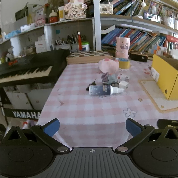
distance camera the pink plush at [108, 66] ~42.9 cm.
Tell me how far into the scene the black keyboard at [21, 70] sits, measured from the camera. ~60.3 cm.
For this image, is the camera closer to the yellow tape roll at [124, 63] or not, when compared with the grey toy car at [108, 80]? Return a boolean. False
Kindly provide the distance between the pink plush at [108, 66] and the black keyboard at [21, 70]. ~58.9 cm.
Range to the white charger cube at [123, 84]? ~35.6 cm.
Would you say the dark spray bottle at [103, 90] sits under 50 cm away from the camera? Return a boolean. True
